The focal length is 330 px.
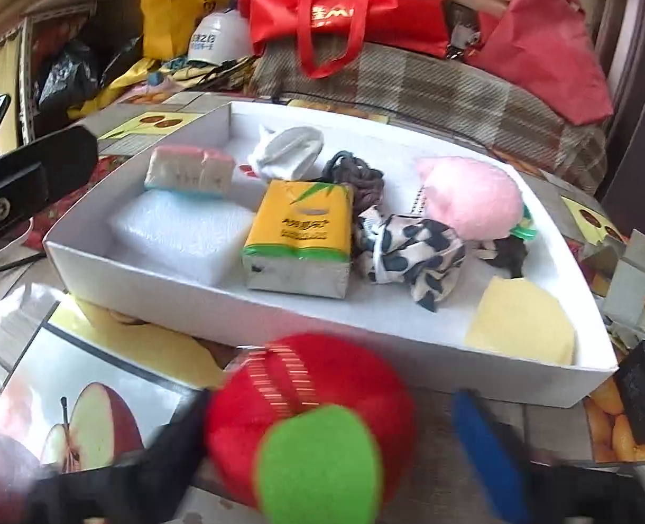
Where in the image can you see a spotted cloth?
(409, 256)

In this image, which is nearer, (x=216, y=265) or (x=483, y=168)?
(x=216, y=265)

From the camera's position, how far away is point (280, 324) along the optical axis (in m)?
0.115

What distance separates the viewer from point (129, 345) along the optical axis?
0.133 meters

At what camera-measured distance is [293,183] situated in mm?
196

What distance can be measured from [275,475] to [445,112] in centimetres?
62.4

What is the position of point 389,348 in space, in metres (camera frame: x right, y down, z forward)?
(0.024, 0.031, 0.112)

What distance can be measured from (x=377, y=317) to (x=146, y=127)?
402 millimetres

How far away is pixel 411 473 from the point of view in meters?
0.106

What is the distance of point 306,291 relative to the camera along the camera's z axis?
0.530 feet

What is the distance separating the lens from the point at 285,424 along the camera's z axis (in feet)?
0.243

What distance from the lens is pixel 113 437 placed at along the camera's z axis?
9.9 cm

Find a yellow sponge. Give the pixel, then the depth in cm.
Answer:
(520, 322), 13.9 cm

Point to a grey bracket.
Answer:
(631, 282)

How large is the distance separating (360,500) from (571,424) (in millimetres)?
151

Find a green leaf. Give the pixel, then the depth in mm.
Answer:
(310, 430), 71 mm

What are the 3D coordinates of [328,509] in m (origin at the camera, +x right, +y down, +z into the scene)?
(0.001, 0.052, 0.055)

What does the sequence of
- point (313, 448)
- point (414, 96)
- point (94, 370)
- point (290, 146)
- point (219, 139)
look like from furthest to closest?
point (414, 96) > point (219, 139) > point (290, 146) > point (94, 370) > point (313, 448)

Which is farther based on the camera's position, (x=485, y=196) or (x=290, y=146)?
(x=290, y=146)

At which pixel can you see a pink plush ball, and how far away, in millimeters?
[472, 195], 173 millimeters

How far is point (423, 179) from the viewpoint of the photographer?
19.7 cm

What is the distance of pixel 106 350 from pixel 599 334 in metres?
0.254

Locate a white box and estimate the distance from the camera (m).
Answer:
[236,309], 0.115 m
